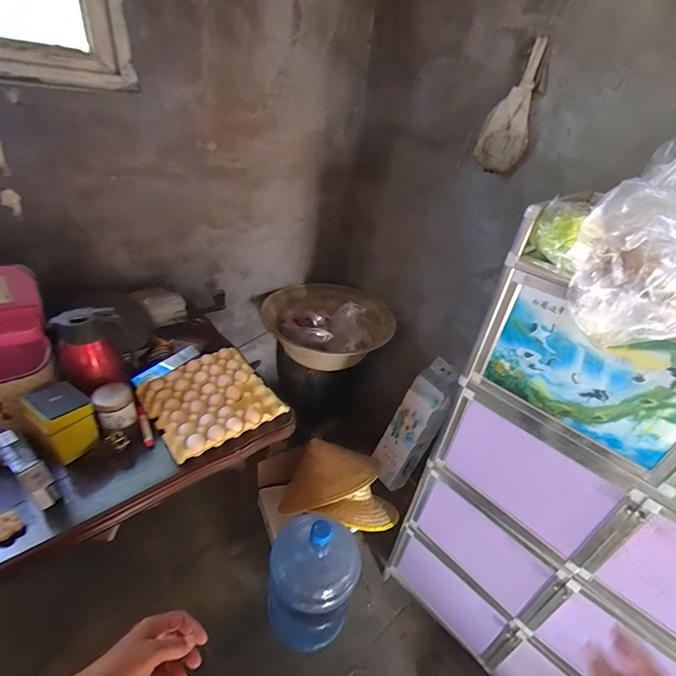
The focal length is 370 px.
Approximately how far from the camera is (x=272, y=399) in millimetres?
1004

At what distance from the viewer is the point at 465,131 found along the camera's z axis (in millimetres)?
1274

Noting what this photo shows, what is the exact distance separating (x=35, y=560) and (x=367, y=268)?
1.572m

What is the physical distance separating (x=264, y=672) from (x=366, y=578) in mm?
444

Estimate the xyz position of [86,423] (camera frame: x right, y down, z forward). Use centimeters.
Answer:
(-56.8, 19.4, 83.2)

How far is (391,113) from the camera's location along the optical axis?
1.454 m

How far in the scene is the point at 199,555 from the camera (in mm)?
1419

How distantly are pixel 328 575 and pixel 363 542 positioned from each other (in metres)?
0.565

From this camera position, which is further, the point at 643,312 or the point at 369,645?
the point at 369,645

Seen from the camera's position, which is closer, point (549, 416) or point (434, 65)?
point (549, 416)

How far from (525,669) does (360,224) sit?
171.3cm

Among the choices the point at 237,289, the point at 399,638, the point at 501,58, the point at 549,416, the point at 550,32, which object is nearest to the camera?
the point at 549,416

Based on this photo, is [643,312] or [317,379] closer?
[643,312]

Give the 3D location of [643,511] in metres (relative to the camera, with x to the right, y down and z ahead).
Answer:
(0.572, 0.326, 0.690)

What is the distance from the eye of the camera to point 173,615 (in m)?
0.484

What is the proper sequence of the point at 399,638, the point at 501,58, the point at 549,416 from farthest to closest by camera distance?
the point at 399,638, the point at 501,58, the point at 549,416

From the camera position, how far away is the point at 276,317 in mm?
1711

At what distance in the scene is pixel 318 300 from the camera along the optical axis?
1.823 meters

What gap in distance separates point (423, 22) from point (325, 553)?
1.760 metres

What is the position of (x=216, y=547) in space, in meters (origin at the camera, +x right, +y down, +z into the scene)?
(-0.472, 0.814, 1.428)

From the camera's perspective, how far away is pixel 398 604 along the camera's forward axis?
1356 mm

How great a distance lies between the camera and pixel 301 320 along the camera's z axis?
166.8cm

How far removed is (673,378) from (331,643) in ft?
4.184
